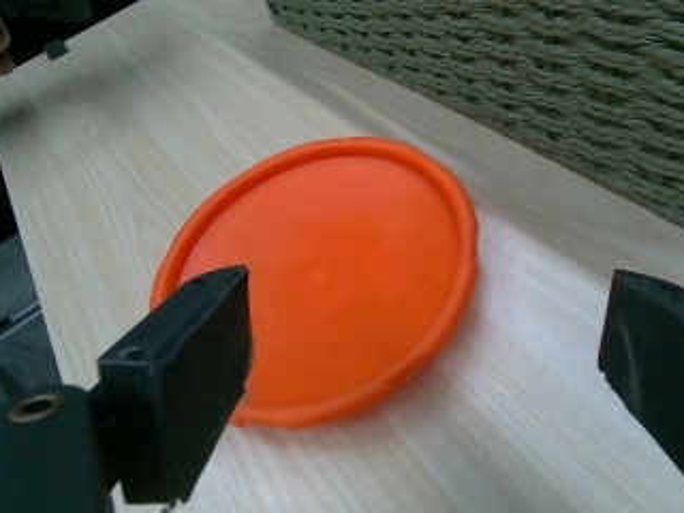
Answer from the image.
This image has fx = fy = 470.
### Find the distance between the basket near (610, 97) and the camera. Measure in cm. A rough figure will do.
17 cm.

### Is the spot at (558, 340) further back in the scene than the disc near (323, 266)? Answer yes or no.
no

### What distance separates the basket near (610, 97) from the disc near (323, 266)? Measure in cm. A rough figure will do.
I get 14 cm.

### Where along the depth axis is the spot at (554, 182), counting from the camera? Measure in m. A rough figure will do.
0.21 m, roughly.

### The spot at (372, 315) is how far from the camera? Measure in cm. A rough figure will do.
It's 20 cm away.

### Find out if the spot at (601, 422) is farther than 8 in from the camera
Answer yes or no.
no

